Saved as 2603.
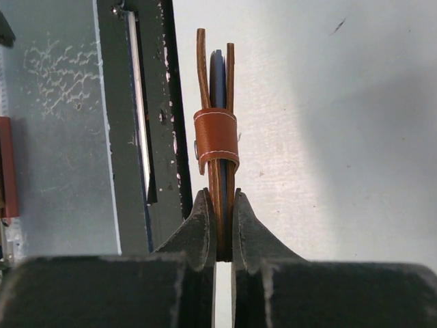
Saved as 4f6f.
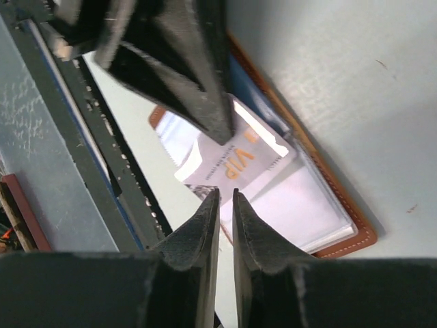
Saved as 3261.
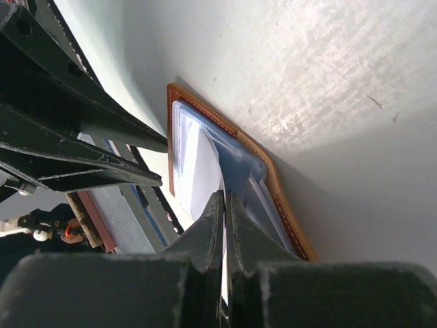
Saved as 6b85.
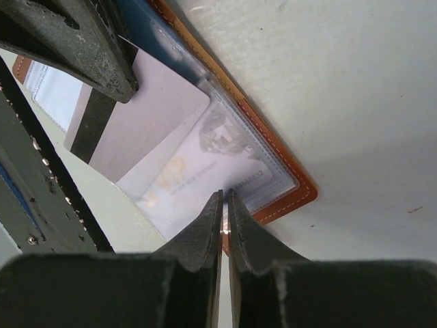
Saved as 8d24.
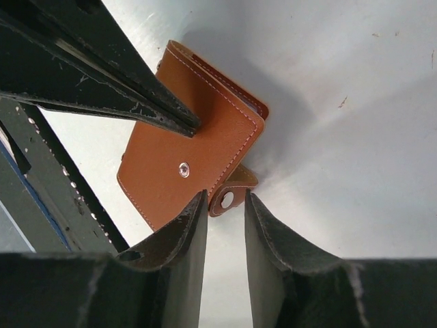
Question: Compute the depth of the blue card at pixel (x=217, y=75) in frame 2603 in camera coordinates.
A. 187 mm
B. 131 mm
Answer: B

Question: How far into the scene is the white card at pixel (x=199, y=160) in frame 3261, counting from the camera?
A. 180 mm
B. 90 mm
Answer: A

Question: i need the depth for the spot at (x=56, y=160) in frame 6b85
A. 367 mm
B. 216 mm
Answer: B

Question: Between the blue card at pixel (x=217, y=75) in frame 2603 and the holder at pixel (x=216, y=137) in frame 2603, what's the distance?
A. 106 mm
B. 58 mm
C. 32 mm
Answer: C

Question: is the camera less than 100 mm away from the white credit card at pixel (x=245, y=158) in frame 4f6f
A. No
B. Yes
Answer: A

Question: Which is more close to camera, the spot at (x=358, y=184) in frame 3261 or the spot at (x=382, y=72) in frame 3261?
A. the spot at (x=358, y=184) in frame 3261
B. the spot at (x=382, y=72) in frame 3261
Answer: B

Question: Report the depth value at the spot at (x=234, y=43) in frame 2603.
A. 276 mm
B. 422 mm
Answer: A

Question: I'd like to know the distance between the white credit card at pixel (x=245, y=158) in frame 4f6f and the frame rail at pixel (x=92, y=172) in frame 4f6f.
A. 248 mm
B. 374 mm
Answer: A

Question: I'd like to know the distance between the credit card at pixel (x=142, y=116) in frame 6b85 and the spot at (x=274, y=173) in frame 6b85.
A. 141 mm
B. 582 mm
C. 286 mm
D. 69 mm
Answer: D

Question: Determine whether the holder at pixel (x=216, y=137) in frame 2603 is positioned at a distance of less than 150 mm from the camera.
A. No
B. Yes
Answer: B

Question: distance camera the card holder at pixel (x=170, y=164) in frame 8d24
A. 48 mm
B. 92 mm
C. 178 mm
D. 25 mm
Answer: C

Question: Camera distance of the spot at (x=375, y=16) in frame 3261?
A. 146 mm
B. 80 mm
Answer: B

